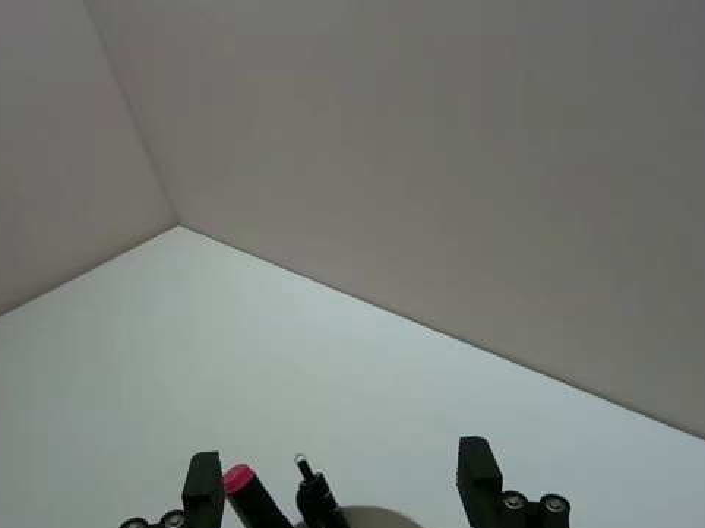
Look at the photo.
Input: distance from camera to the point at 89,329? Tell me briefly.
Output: About 67.5 cm.
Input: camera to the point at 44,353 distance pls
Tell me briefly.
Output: Estimated at 65.4 cm.
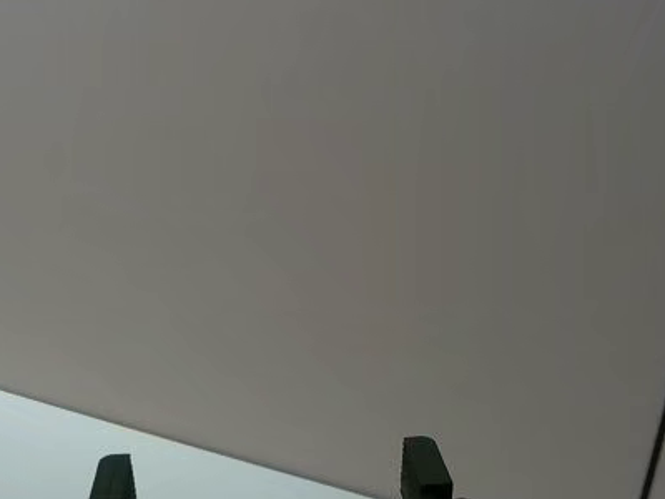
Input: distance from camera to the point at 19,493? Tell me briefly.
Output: About 43.5 cm.
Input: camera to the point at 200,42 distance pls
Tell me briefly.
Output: Estimated at 39.1 cm.
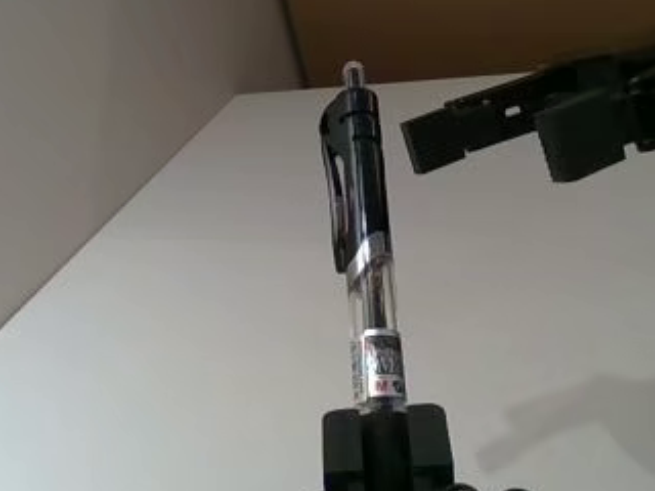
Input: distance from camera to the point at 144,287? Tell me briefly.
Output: About 60.7 cm.
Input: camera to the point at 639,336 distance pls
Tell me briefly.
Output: Estimated at 45.1 cm.
